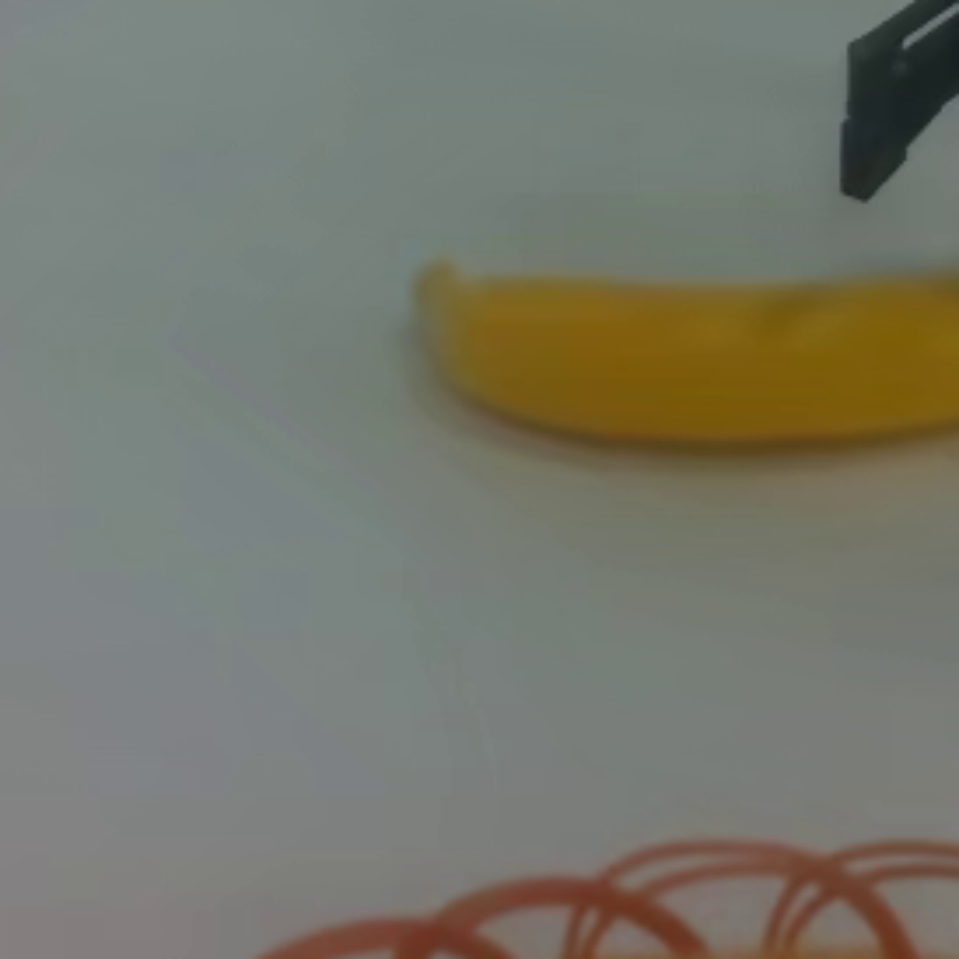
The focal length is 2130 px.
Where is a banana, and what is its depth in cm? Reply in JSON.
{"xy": [582, 358], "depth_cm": 50.2}
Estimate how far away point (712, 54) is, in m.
0.789
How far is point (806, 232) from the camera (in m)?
0.631
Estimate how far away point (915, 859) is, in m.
0.372
